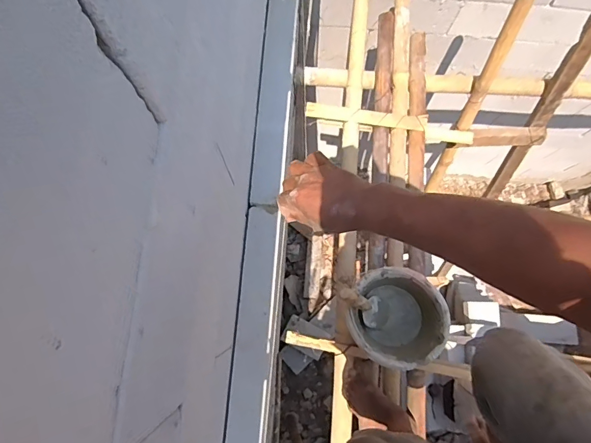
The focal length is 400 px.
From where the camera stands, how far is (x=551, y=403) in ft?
1.758

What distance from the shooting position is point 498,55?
4.294 feet

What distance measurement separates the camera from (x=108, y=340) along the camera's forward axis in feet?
0.821

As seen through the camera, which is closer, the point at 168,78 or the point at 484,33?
the point at 168,78

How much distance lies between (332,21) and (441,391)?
7.537 feet

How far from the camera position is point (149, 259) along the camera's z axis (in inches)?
12.16

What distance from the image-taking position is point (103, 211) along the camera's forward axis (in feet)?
0.762

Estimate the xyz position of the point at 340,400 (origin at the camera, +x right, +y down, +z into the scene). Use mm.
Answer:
(134, 534, 1195)

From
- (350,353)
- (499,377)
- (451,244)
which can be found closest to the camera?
(451,244)

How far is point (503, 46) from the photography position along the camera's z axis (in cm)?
128.2

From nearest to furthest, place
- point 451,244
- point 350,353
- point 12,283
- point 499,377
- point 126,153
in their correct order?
point 12,283, point 126,153, point 451,244, point 499,377, point 350,353

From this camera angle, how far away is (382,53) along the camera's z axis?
1.432 m

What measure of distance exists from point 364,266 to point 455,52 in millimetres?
1281

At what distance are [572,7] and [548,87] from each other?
454mm

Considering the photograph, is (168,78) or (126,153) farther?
(168,78)

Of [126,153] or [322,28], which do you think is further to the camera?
[322,28]

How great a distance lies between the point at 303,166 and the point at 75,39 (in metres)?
0.335

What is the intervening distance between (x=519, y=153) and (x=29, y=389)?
192.8 cm

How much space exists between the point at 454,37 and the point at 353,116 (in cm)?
86.0

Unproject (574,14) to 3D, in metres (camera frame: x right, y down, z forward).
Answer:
(1.155, -0.860, 1.660)

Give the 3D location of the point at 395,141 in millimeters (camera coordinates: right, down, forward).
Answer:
(340, -271, 1360)

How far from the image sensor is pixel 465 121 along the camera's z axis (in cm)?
161.0

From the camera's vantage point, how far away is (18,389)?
16.5cm
